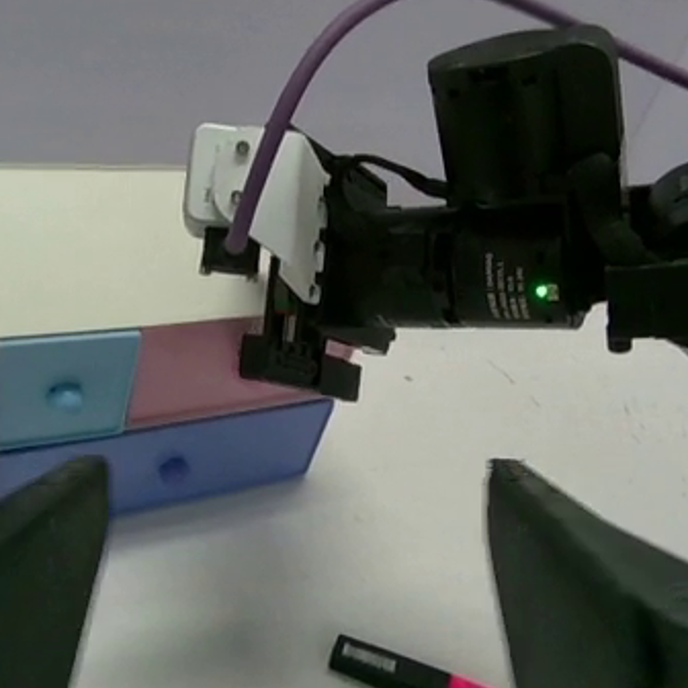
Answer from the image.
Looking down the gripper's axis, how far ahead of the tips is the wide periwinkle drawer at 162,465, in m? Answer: 0.207
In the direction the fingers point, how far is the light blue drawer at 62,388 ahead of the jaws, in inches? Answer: 7.4
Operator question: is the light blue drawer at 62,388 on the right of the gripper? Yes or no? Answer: no
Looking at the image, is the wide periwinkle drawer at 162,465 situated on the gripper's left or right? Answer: left
